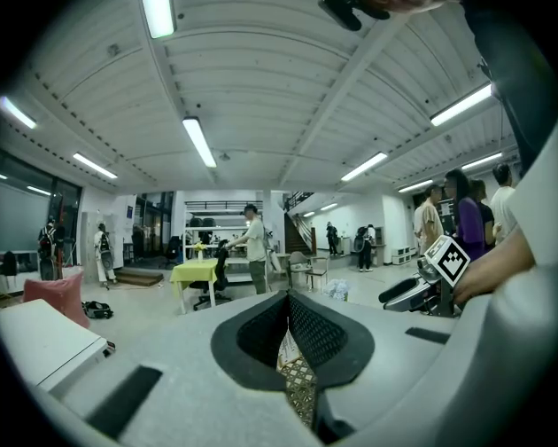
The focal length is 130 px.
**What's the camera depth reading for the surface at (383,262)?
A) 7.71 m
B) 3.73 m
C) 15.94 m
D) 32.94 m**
B) 3.73 m

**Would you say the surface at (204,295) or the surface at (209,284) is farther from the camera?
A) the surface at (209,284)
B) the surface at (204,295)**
B) the surface at (204,295)

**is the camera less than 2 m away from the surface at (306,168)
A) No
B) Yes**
A) No

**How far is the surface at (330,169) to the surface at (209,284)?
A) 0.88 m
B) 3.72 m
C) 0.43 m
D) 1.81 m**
B) 3.72 m

